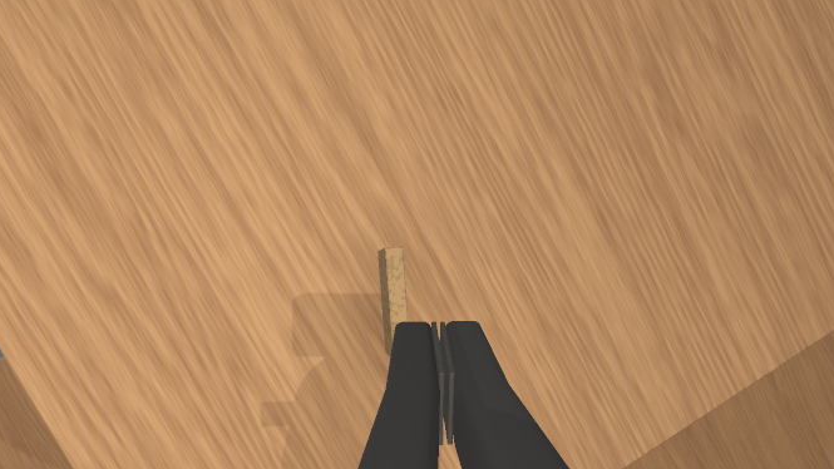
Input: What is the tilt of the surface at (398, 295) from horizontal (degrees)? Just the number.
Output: 1
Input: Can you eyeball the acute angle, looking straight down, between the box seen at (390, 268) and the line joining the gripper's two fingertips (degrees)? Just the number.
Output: 86
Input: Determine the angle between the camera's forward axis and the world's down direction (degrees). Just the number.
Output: 13
